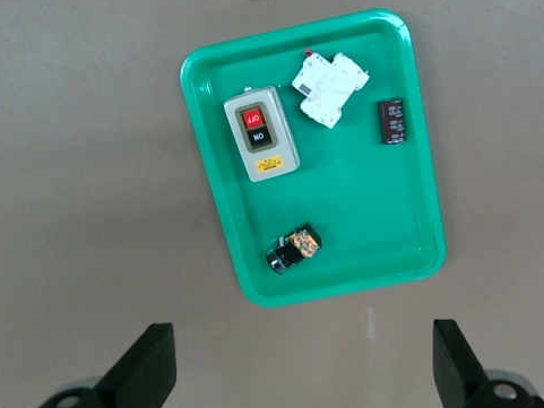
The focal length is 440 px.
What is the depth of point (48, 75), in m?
0.514
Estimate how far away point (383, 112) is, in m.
0.508
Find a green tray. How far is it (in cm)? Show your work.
Location: (367, 193)
Opposite edges: (288, 28), (345, 292)
Span in the image = sqrt((345 - 288)^2 + (292 - 28)^2) = 270 px
Real span: about 33.2 cm
Depth = focal length * real span / span in the image = 440 * 33.2 / 270 = 54.1 cm
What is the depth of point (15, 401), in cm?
63.6
